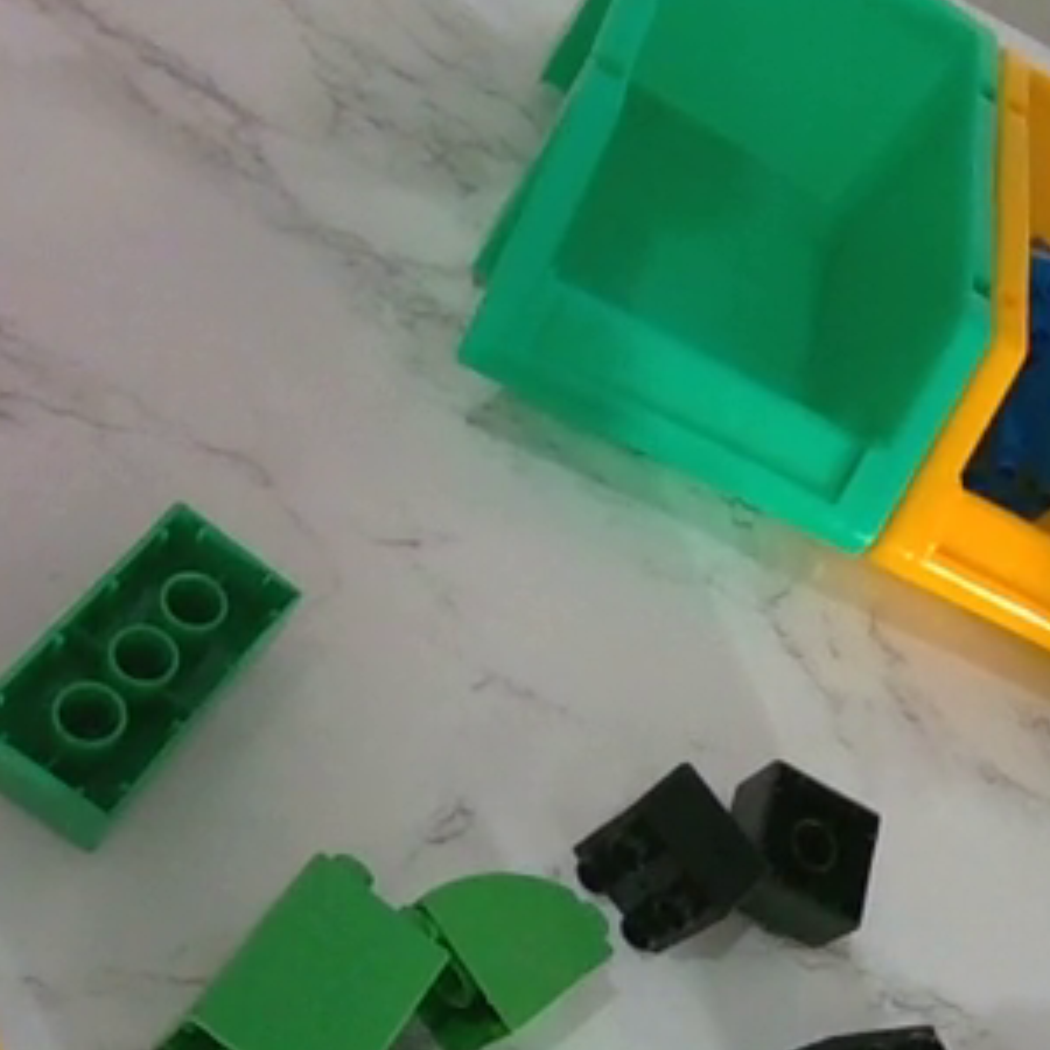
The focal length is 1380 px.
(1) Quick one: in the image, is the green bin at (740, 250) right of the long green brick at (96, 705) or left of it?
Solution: Right.
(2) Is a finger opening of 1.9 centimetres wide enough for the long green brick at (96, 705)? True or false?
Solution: False.
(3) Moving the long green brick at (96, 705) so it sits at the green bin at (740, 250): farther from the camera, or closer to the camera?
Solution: Farther.
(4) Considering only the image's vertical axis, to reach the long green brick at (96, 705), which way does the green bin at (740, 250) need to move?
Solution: Down.
